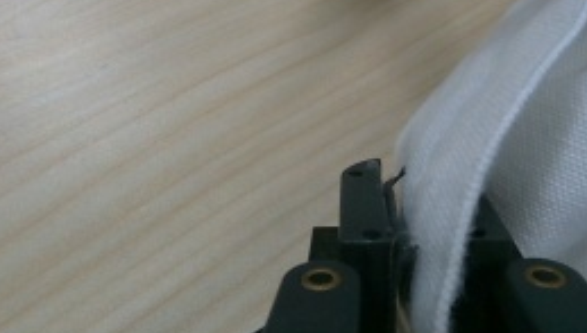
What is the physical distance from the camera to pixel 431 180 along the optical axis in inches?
3.57

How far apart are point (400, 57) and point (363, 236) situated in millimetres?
131

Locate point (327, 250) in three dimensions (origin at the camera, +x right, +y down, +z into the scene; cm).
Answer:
(0.6, 1.5, 8.9)

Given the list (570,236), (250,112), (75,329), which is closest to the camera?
(570,236)

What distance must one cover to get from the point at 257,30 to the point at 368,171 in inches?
4.29

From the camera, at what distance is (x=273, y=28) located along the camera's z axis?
0.659ft

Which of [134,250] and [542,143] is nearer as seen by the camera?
[542,143]

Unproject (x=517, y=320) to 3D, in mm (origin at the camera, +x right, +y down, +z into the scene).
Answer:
(29, 20, 61)

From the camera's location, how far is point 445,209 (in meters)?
0.082

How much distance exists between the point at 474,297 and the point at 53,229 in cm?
12.3

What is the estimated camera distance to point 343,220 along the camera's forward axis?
8.5cm

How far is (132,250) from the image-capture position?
146 mm

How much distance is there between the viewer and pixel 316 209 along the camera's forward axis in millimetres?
154

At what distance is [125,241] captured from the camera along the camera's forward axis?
0.148 meters

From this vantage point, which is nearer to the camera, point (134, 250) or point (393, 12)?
point (134, 250)

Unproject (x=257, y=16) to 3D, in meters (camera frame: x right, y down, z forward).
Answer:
(-0.014, -0.061, 0.205)

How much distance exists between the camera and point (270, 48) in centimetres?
19.4

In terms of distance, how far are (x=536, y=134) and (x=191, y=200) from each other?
101 millimetres

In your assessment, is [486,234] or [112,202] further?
[112,202]

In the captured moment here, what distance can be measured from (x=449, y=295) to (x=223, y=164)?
10.3 centimetres

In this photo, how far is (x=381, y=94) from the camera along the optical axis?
18.2 centimetres

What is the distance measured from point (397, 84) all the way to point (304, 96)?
0.036 metres

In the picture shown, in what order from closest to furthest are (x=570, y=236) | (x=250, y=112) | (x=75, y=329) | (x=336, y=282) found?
(x=336, y=282)
(x=570, y=236)
(x=75, y=329)
(x=250, y=112)
